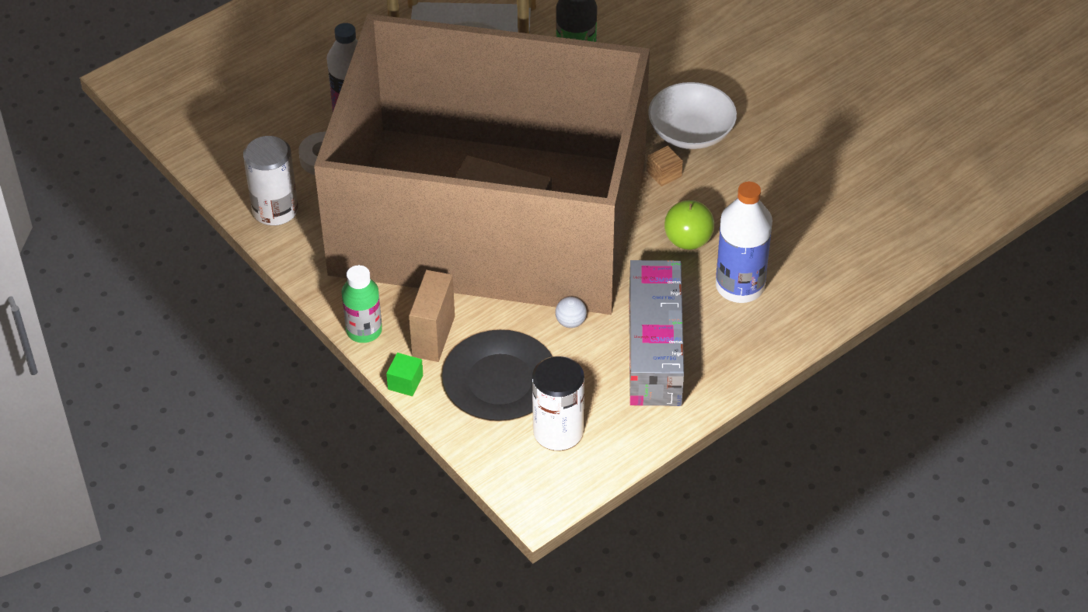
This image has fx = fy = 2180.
- Based on this photo, what's the distance between the block located at column 405, row 374 and the box located at column 432, row 315? (in feet)
- About 0.3 ft.
- How far away from the viewer does the box located at column 432, row 315 sit? (in feet)
- About 9.4 ft.
- Depth reading at the can located at column 558, row 402? (in feet)
- About 9.0 ft.
- I'd like to know the distance between the bottle located at column 361, row 306 and the can located at column 558, row 402. (in feet)
- About 1.1 ft.
- Estimate the camera's range to the block located at column 405, row 374. (in feet)
- About 9.4 ft.
- Would the spot at pixel column 437, row 304 be more than 4 ft from the camera in this shot? True or false?
- True.
